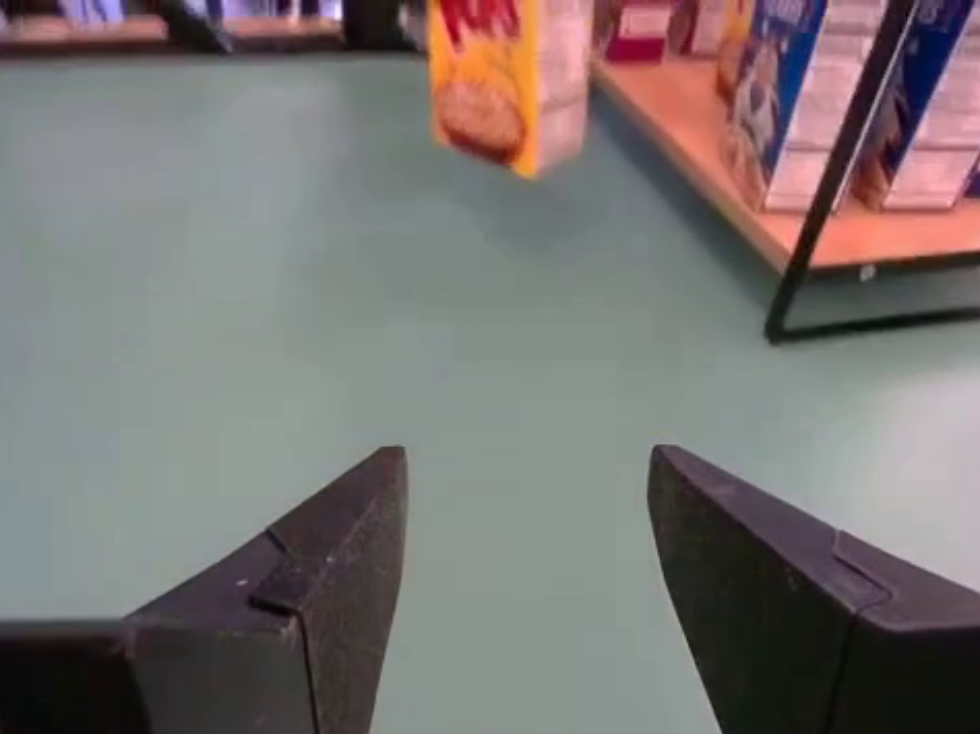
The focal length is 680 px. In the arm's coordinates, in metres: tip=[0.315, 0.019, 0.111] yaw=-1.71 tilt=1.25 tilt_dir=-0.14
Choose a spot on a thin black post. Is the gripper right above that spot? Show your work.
Thin black post: at (850, 154)
Going straight down, the gripper lands: below the picture
Offset right in the picture ~ 0.132 m
Offset up in the picture ~ 0.186 m
Picture right, in the arm's axes = (cos(yaw), sin(yaw)) = (cos(-1.71), sin(-1.71)) = (-0.139, -0.990)
Picture up, in the arm's axes = (-sin(yaw), cos(yaw)) = (0.990, -0.139)
Move = offset right * picture right + offset up * picture up = 0.132 * (-0.139, -0.990) + 0.186 * (0.990, -0.139) = (0.166, -0.157) m
New position = tip + move = (0.315, 0.019) + (0.166, -0.157) = (0.481, -0.138) m
Distance to move = sqrt(0.166**2 + (-0.157)**2) = 0.228 m
Lined up (within 0.02 m)? 0.228 >= 0.02, so no
